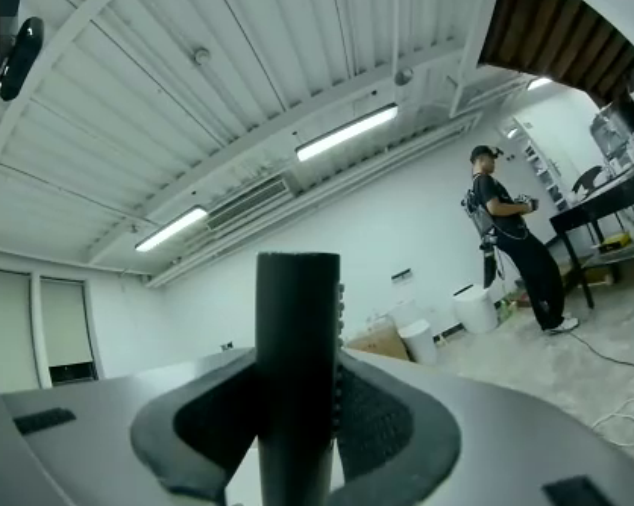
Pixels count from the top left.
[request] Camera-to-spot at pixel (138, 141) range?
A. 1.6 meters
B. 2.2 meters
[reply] A
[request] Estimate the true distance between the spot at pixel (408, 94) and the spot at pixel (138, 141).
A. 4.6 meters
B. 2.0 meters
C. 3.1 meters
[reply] C
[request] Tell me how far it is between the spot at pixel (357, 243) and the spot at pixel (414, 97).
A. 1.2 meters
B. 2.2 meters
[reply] B
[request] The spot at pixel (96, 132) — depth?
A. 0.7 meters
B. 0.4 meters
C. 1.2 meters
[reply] C
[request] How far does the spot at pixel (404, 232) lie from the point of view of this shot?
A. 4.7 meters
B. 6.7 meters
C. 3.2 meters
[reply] C
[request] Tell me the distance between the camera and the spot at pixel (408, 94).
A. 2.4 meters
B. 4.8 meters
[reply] A
